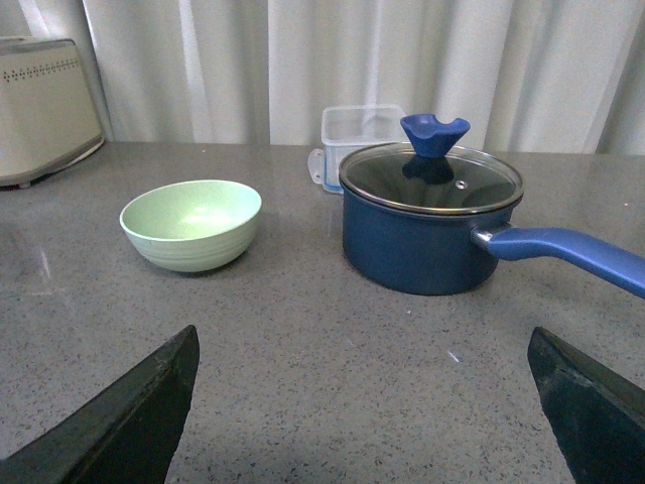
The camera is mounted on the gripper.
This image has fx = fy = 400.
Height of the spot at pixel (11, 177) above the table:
23 mm
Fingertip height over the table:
148 mm
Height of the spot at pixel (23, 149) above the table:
56 mm
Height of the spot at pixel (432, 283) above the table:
16 mm
